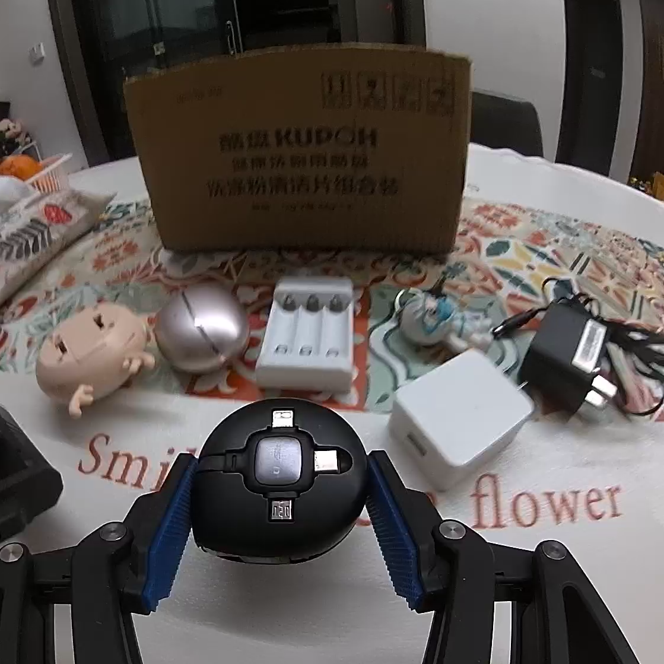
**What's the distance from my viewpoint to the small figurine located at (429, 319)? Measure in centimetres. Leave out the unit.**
17.3

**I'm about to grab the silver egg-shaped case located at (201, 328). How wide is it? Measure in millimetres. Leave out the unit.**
48

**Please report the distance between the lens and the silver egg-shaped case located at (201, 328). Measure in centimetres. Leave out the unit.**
17.7

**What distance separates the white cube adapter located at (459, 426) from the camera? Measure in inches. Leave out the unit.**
5.1

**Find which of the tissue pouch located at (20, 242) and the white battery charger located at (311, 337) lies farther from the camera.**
tissue pouch

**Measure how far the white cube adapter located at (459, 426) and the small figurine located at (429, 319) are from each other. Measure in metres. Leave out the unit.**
0.065

